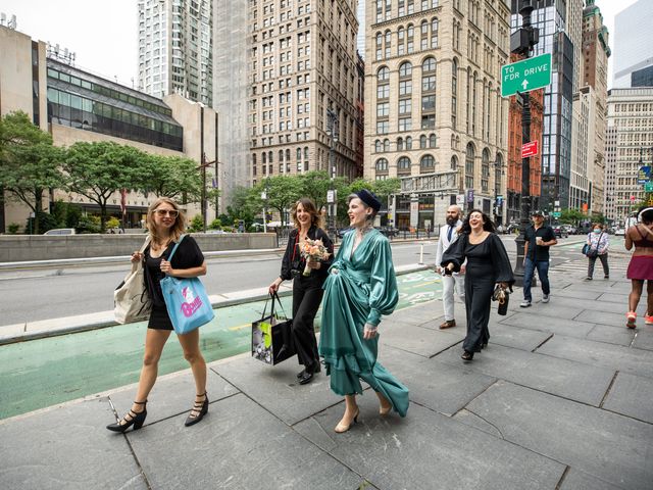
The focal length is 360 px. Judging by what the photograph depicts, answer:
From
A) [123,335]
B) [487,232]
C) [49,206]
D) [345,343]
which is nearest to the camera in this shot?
[345,343]

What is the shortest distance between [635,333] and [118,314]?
7149 millimetres

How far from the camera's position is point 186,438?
9.11ft

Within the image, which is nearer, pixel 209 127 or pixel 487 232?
pixel 487 232

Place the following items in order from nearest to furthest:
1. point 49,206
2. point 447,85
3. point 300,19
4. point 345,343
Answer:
point 345,343
point 49,206
point 447,85
point 300,19

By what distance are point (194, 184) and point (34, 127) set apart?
13.0 meters

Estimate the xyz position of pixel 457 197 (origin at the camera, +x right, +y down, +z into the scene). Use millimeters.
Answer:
(11542, -4177, 31547)

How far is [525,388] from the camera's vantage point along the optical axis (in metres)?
3.66

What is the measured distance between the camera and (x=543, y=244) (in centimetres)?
770

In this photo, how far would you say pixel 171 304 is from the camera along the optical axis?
2812 mm

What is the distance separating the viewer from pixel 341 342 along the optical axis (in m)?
2.75

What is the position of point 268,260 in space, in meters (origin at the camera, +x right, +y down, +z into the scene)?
(-2.90, 0.79, 18.00)

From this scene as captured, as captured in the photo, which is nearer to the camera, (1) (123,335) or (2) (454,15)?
(1) (123,335)

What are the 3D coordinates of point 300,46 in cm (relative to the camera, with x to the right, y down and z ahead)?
(-541, -4129, 7456)

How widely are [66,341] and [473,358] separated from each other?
18.9 feet

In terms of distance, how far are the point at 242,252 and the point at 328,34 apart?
7337cm

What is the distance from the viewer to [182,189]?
36031mm

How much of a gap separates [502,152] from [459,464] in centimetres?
8703

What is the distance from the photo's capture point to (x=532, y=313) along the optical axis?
6.98 meters

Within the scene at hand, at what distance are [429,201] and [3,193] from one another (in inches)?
2298

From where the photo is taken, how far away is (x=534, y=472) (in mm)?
2373

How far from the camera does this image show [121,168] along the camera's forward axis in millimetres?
30969
